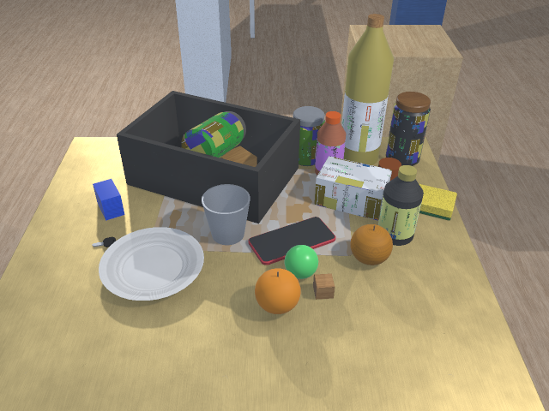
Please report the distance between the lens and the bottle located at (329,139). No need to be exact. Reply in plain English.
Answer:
Approximately 1.07 meters.
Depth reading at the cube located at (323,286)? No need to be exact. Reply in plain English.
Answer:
Estimated at 0.86 meters.
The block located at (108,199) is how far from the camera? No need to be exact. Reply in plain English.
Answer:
1.00 meters or so.
